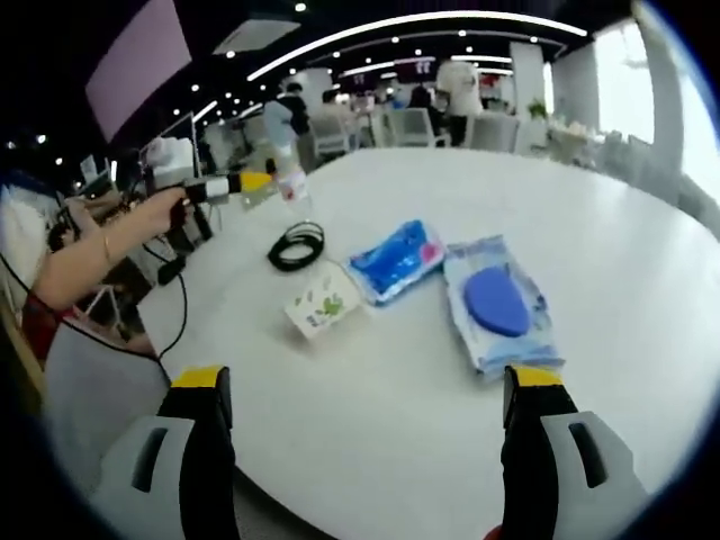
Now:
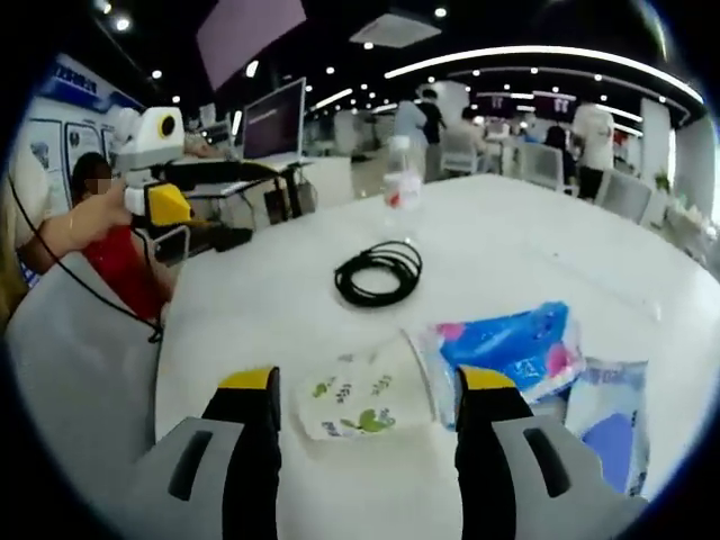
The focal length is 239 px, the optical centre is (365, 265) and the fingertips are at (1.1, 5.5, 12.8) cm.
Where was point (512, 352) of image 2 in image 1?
[395, 256]
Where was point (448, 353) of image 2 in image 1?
[358, 266]
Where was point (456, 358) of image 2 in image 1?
[362, 267]
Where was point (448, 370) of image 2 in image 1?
[362, 274]
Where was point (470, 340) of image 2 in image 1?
[368, 260]
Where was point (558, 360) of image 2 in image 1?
[428, 252]
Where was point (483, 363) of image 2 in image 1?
[379, 267]
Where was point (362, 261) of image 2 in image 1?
[283, 244]
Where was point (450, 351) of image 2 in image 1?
[358, 265]
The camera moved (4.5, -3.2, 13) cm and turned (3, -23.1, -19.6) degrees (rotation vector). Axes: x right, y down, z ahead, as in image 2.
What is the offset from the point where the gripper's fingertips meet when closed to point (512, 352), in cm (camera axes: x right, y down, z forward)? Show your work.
Same point in image 1: (395, 256)
Lens distortion: too large to triangulate
Depth by eye: about 15.8 cm
Right of the camera: about 12.0 cm
Down from the camera: about 7.1 cm
Offset = (right, down, depth) - fingertips = (12.0, 7.1, 15.8) - (1.1, 5.5, 12.8) = (10.9, 1.6, 3.0) cm
Between the fingers? no
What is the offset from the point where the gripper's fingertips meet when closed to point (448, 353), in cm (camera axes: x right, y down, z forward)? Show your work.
Same point in image 1: (358, 266)
Lens distortion: too large to triangulate
Depth by eye: about 15.7 cm
Right of the camera: about 6.0 cm
Down from the camera: about 6.4 cm
Offset = (right, down, depth) - fingertips = (6.0, 6.4, 15.7) - (1.1, 5.5, 12.8) = (4.9, 0.9, 2.9) cm
Between the fingers? no
